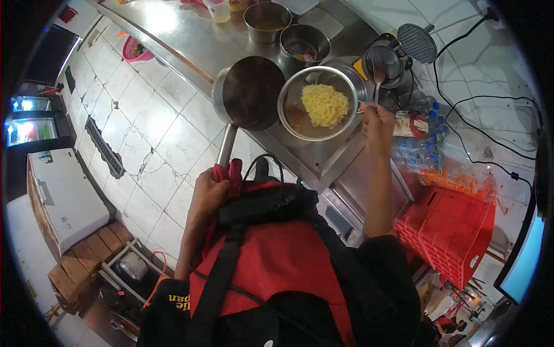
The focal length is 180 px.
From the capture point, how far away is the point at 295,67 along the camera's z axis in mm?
542

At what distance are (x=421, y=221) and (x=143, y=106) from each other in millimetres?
2273

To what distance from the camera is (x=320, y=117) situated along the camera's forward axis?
40.5 centimetres

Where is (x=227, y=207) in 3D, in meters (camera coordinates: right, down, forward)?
(-0.107, 0.065, 0.361)

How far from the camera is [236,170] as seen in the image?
0.443 m

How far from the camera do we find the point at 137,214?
4.589 ft

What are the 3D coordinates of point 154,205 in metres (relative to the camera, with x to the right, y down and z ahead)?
(-1.192, 0.272, 1.401)

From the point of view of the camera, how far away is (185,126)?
130.0cm

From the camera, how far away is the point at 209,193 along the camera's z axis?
0.343 metres

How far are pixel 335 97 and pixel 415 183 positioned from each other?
2.238ft

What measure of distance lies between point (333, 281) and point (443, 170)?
0.670m

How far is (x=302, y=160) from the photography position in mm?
604

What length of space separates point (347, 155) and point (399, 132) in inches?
9.44

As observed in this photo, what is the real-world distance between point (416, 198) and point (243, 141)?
4.140 ft

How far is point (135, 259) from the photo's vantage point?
1047 mm

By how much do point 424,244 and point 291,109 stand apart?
3.027ft

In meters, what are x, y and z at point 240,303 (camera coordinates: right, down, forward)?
(-0.044, 0.148, 0.166)

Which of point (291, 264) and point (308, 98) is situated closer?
point (291, 264)

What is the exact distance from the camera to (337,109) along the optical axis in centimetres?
38.2
